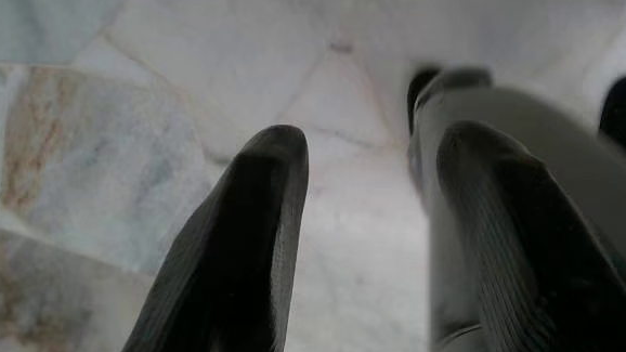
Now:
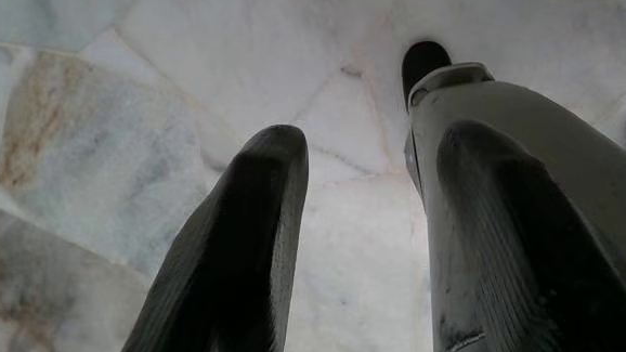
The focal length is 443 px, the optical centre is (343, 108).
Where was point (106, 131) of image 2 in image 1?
[105, 138]
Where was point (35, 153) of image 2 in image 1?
[37, 169]
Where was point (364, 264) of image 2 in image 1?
[377, 241]
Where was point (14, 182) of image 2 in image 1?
[19, 201]
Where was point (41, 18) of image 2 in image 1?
[30, 34]
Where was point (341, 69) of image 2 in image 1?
[331, 47]
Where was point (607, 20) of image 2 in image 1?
out of view
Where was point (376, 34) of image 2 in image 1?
[361, 6]
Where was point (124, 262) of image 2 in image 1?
[135, 269]
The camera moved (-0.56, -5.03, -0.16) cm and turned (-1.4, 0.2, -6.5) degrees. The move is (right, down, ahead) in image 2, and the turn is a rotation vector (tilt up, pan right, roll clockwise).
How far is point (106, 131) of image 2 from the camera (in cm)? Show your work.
Match in image 1: (105, 138)
Lens distortion: small
Corrected for the turn = (105, 138) rotated by (1.4, -0.2, 6.5) degrees = (102, 100)
Shift in y = 100 - 131 = -31 px
Pixels from centre = 100 - 108 = -8 px
Depth = (focal length · move down - pixels from centre · move ahead) / shift = (443 · (-5.03) - (-8) · (-0.16)) / (-31) = (-2228.29 - 1.28) / (-31) = -2229.57 / (-31) = 71.9 cm
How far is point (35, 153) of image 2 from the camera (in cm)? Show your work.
Match in image 1: (37, 169)
Lens distortion: small
Corrected for the turn = (37, 169) rotated by (1.4, -0.2, 6.5) degrees = (31, 123)
Shift in y = 123 - 153 = -30 px
Pixels from centre = 123 - 108 = 15 px
Depth = (focal length · move down - pixels from centre · move ahead) / shift = (443 · (-5.03) - 15 · (-0.16)) / (-30) = (-2228.29 - (-2.4)) / (-30) = -2225.89 / (-30) = 74.2 cm
